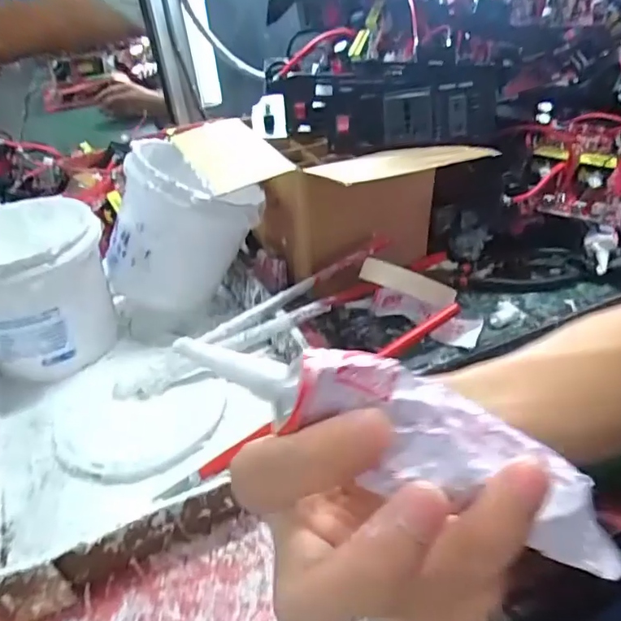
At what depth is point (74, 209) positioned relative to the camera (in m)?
0.45

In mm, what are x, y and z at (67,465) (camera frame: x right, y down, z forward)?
(-167, 106, 364)

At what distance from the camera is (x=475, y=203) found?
0.58 m

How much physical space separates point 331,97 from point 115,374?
30.6 cm

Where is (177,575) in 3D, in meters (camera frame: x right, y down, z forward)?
(-0.075, 0.148, 0.303)

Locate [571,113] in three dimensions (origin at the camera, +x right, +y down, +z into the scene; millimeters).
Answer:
(289, -219, 569)

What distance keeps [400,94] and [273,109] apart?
0.425ft

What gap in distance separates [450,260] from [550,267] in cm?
9.7

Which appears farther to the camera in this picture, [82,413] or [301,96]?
[301,96]

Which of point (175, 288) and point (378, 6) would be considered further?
point (378, 6)

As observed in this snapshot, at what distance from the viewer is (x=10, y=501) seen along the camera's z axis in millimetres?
345

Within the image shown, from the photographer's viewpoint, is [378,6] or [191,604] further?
[378,6]

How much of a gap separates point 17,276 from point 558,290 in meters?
0.45

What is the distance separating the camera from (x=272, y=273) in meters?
0.51

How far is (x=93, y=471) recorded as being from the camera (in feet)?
1.17

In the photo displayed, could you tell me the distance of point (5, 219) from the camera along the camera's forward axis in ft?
1.48

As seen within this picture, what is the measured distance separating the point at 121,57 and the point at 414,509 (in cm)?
159.0

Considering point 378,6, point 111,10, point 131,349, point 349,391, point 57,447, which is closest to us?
point 349,391

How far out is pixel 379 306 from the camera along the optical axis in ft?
1.54

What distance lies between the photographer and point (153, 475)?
0.35 metres

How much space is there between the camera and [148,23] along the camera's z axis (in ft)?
2.32

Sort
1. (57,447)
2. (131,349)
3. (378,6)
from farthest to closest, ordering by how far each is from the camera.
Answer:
(378,6), (131,349), (57,447)

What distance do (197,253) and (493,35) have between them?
36.5cm
